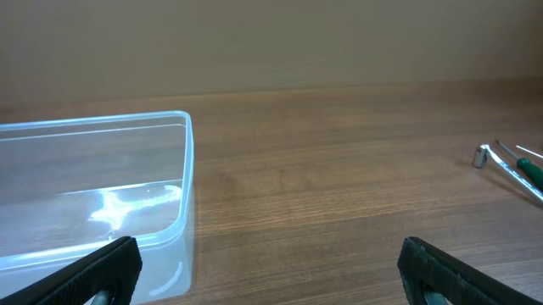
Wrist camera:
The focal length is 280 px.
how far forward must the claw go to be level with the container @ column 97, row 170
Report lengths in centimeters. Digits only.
23.6
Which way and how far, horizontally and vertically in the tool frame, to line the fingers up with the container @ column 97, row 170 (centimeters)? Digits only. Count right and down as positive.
-22.7, 10.4
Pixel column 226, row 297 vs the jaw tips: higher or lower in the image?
lower
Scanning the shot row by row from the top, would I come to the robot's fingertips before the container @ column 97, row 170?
no
